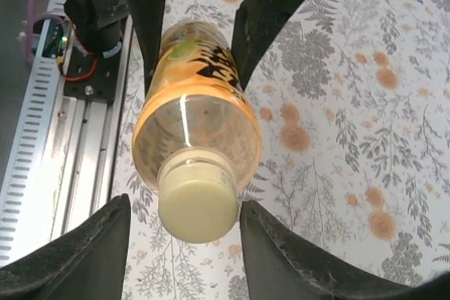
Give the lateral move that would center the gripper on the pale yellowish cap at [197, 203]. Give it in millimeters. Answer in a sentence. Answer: I'd say 5 mm to the right.
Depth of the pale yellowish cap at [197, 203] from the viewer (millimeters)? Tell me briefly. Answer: Roughly 145 mm from the viewpoint.
